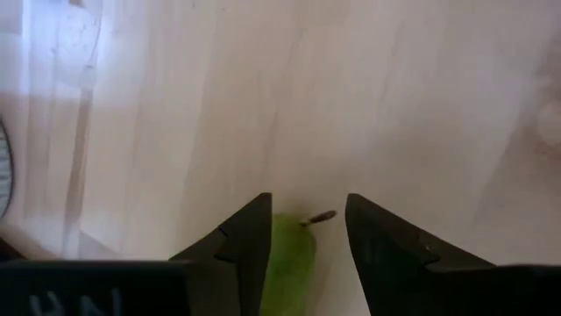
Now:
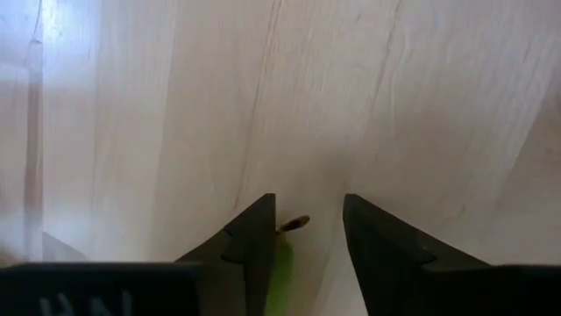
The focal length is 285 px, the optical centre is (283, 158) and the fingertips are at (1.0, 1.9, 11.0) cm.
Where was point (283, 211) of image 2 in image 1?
[300, 206]
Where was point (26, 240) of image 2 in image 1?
[64, 238]
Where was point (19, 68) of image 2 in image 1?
[73, 88]
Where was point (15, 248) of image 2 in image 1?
[53, 246]
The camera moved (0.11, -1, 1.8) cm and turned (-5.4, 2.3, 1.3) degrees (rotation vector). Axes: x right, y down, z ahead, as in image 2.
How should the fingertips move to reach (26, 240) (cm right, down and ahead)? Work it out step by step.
Match in image 1: (64, 238)
Lens distortion: small
Corrected for the turn = (64, 238) rotated by (5.4, -2.3, -1.3) degrees = (52, 217)
Parallax in x = 52 − 26 = 26 px
Pixels from centre = 52 − 283 = -231 px
Depth = (focal length × move right − pixels from centre × move ahead) ÷ parallax = (285 × 0.11 − (-231) × 1.8) ÷ 26 = (31.35 − (-415.8)) ÷ 26 = 447.15 ÷ 26 = 17.2 cm
Right of the camera ≈ -15.7 cm
Down from the camera ≈ 5.0 cm
From the fingertips = (right, down, depth) − fingertips = (-15.7, 5.0, 17.2) − (1.0, 1.9, 11.0) = (-16.7, 3.1, 6.2) cm
Between the fingers? no
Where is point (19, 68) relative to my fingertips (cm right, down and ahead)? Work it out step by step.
Match in image 1: (73, 88)
Lens distortion: small
Corrected for the turn = (73, 88) rotated by (5.4, -2.3, -1.3) degrees = (47, 61)
Parallax in x = 47 − 19 = 28 px
Pixels from centre = 47 − 283 = -236 px
Depth = (focal length × move right − pixels from centre × move ahead) ÷ parallax = (285 × 0.11 − (-236) × 1.8) ÷ 28 = (31.35 − (-424.8)) ÷ 28 = 456.15 ÷ 28 = 16.3 cm
Right of the camera ≈ -15.3 cm
Down from the camera ≈ -5.2 cm
From the fingertips = (right, down, depth) − fingertips = (-15.3, -5.2, 16.3) − (1.0, 1.9, 11.0) = (-16.3, -7.1, 5.3) cm
Between the fingers? no
